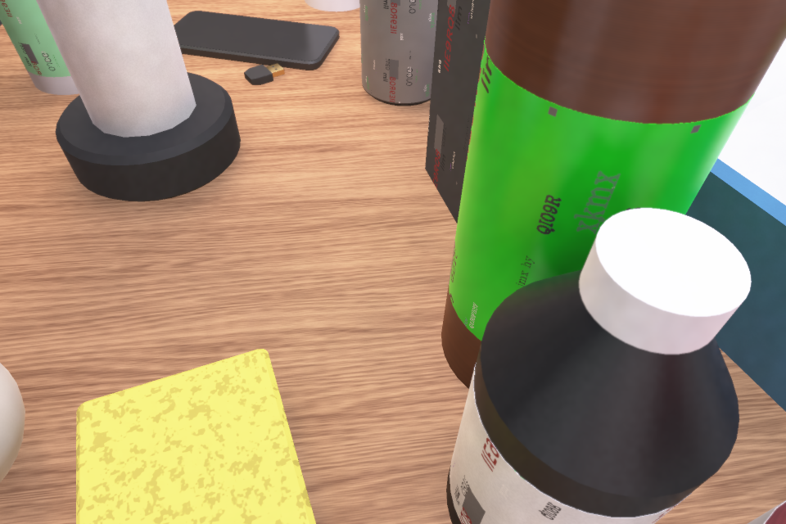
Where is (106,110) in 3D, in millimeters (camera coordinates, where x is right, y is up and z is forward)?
(-165, 88, 305)

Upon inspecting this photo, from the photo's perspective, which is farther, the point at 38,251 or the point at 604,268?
the point at 38,251

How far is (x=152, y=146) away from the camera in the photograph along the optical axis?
311 millimetres

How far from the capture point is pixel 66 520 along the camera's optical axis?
205mm

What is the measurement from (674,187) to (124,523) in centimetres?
19.9

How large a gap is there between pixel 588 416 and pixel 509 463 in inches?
1.15

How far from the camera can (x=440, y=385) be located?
24.8 centimetres

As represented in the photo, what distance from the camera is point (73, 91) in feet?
1.352

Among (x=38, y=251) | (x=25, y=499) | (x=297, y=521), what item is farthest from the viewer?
(x=38, y=251)

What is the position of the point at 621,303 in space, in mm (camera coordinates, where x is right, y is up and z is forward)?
(45, -8, 105)

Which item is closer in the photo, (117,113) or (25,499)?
(25,499)

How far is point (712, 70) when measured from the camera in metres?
0.120

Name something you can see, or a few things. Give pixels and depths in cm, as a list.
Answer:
- bottle (604, 382): 11.5 cm
- plug (263, 74): 42.7 cm

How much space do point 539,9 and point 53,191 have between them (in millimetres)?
327

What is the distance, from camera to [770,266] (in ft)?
0.746

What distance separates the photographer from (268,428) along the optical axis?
196 millimetres

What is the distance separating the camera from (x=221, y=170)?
1.128ft

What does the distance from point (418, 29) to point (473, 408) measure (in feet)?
0.963
